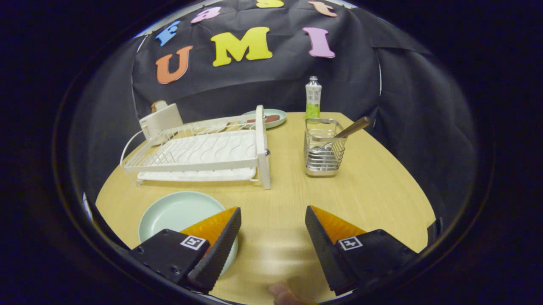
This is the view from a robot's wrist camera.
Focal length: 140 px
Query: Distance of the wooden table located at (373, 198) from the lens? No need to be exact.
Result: The depth is 0.20 m.
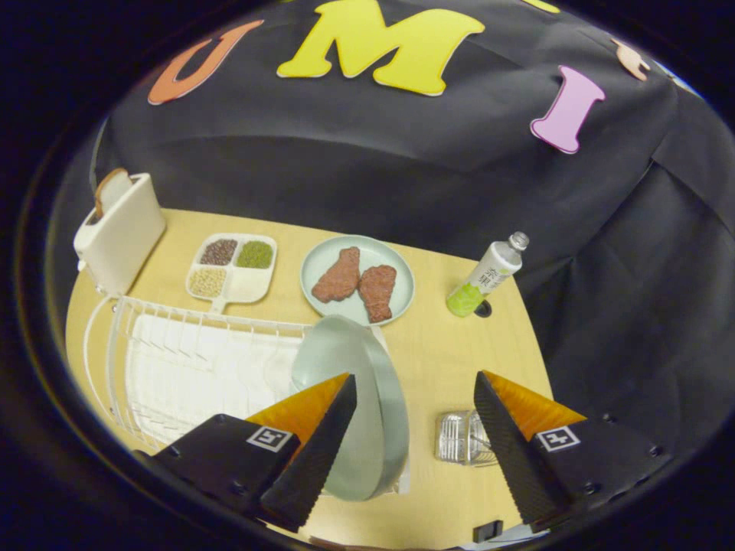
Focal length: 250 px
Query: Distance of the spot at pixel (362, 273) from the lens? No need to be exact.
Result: The depth is 0.46 m.
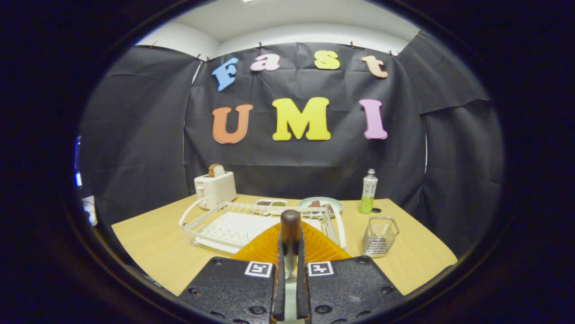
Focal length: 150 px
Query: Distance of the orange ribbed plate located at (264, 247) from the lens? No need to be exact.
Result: The depth is 0.09 m.
